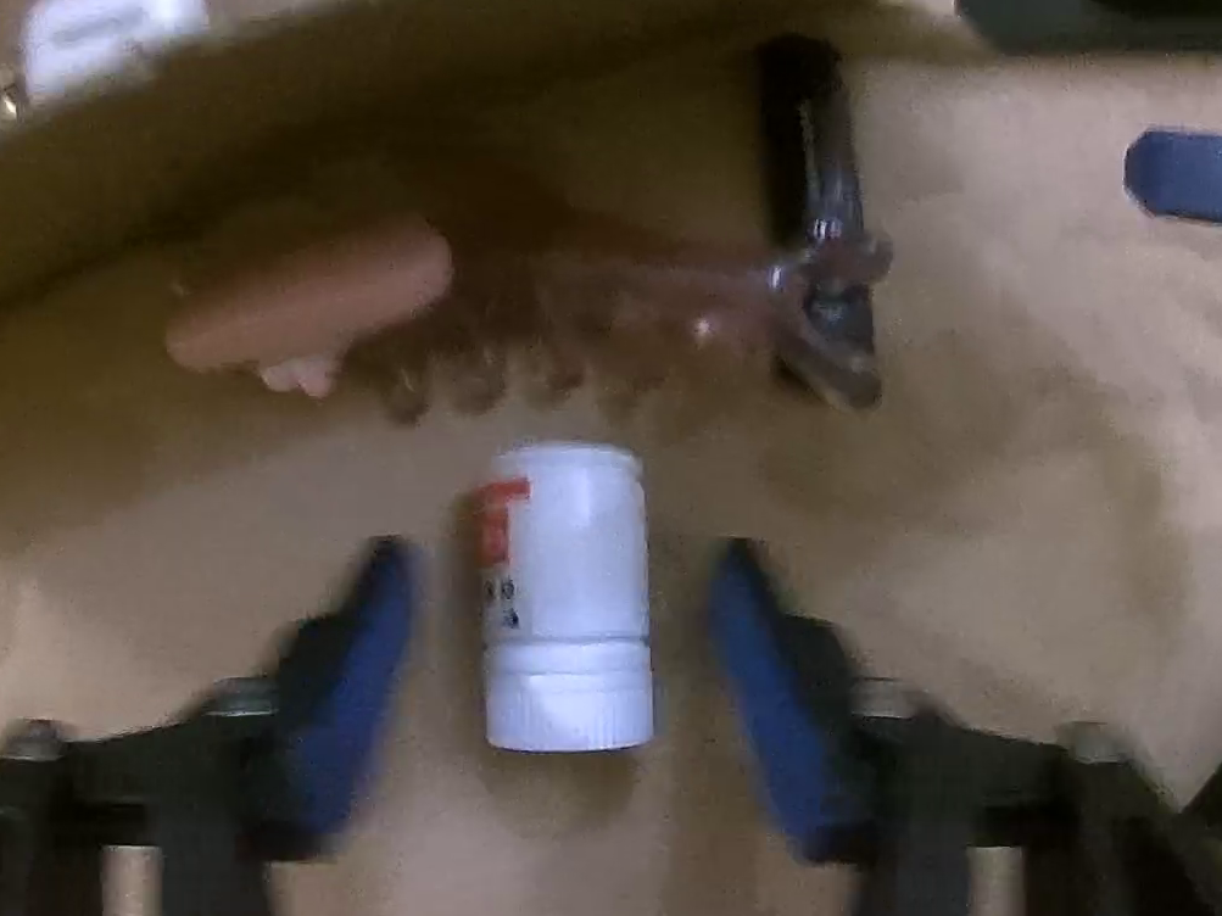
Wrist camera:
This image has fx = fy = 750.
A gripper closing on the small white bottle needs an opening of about 24 millimetres.
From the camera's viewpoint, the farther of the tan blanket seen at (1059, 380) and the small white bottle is the tan blanket.
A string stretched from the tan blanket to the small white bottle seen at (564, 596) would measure 122 millimetres.
